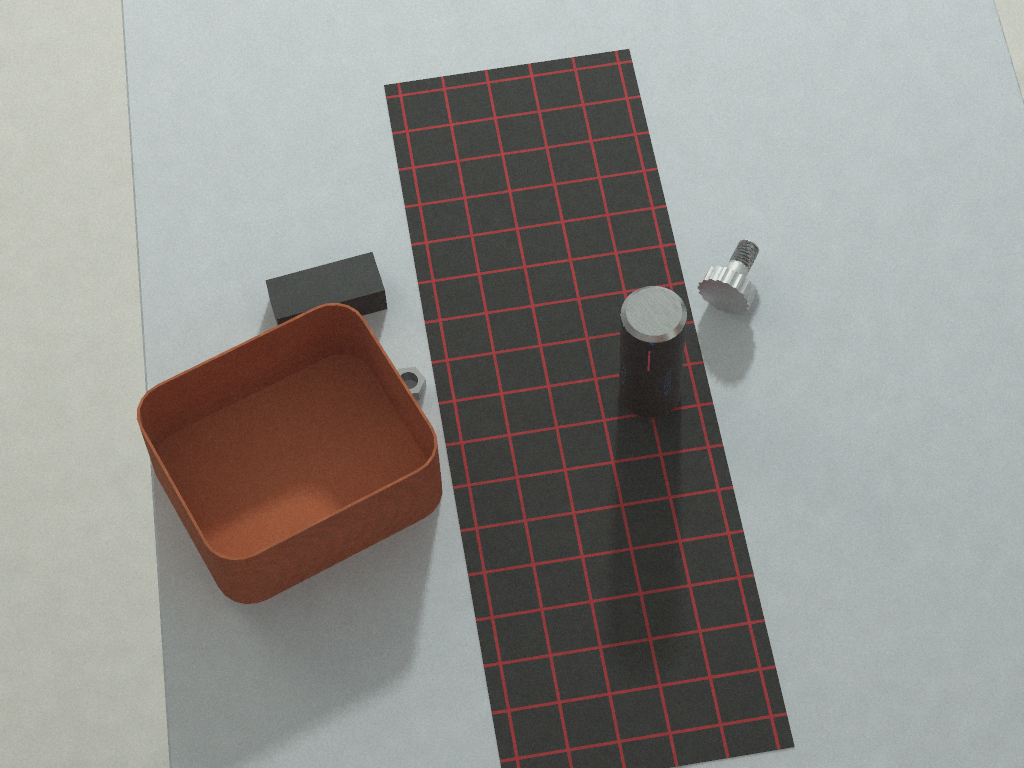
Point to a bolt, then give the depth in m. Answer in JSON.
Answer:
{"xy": [731, 281], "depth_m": 2.017}

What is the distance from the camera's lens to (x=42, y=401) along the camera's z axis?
2.795 metres

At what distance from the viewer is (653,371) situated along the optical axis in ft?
6.339

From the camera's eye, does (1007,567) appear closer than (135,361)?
Yes

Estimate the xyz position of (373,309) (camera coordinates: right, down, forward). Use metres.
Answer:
(-0.120, -0.065, 2.060)

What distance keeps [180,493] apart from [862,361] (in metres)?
0.588

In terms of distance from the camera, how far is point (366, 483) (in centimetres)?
198.0

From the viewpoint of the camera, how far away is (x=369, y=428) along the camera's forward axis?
200.5 centimetres

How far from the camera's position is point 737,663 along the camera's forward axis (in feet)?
6.218

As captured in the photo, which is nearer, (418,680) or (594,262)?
(418,680)

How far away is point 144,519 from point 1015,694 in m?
1.175

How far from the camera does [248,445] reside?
2.000m

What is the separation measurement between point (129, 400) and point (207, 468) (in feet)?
2.715

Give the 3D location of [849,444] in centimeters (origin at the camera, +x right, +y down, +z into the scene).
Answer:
(28.3, 5.1, 199.0)

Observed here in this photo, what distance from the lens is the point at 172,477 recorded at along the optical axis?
198.7cm

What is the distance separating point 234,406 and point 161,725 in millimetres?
689

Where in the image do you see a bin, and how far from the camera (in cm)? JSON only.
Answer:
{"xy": [291, 452], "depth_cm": 199.6}

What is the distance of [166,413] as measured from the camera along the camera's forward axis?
1.977 m
